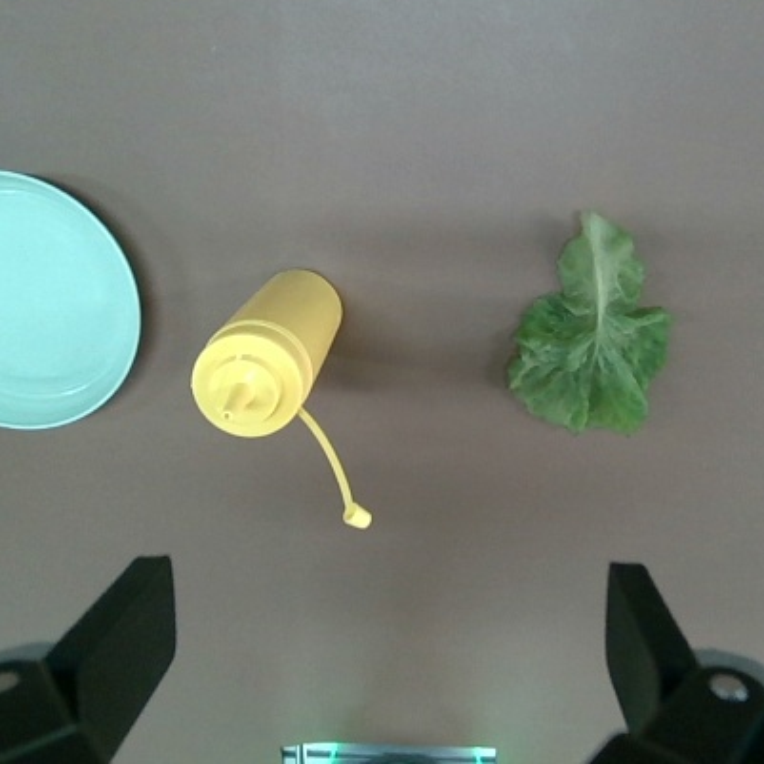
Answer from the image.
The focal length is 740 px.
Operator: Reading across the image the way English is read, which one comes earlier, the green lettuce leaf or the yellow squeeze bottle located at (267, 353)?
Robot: the yellow squeeze bottle
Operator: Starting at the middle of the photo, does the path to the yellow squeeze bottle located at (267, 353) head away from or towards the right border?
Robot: away from
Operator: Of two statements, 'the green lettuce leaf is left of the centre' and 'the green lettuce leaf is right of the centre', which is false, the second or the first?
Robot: the first
